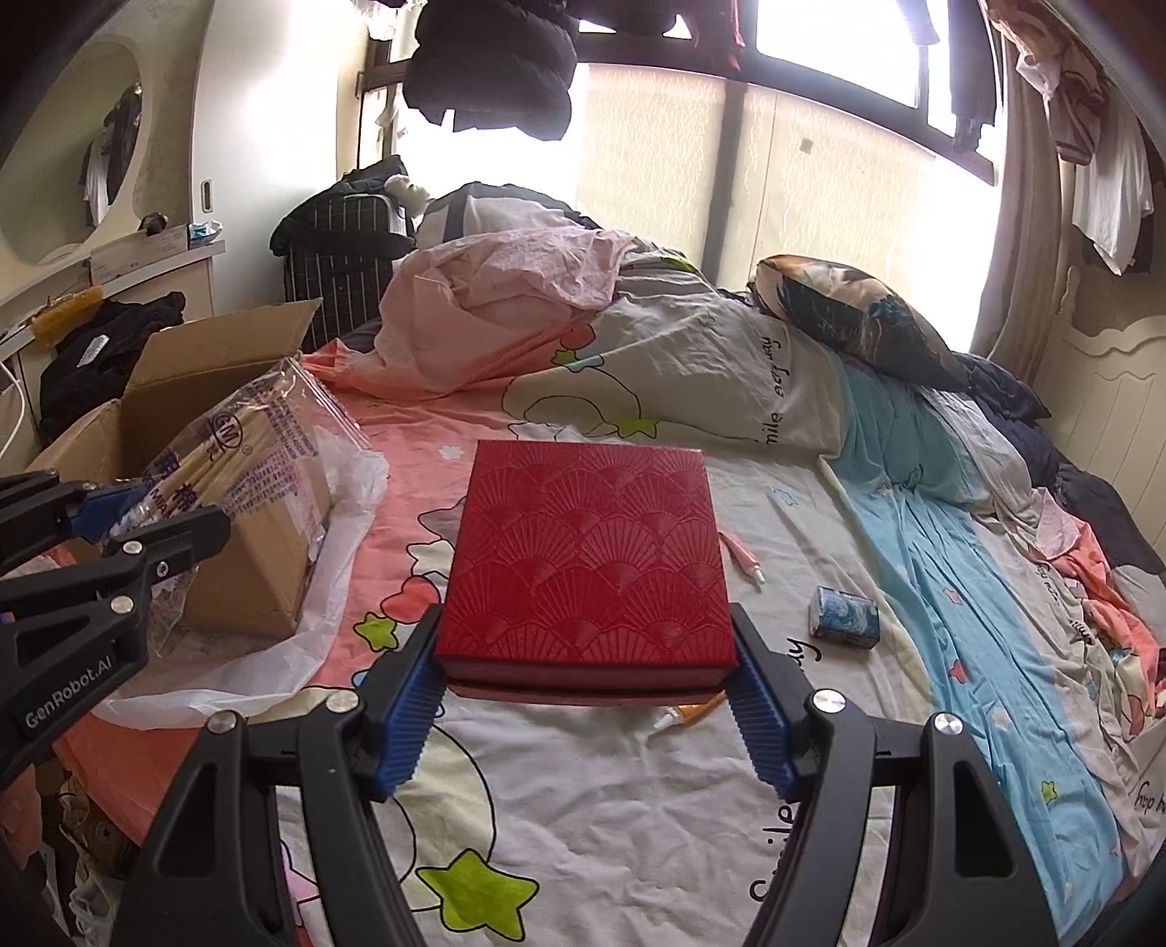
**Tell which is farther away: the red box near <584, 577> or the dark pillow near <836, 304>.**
My answer is the dark pillow.

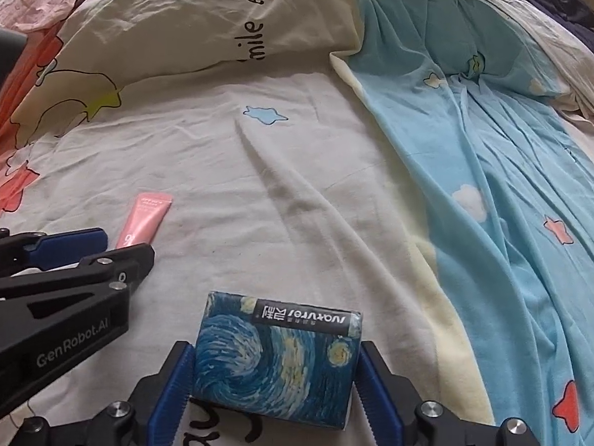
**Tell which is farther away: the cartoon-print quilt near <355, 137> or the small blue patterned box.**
My answer is the cartoon-print quilt.

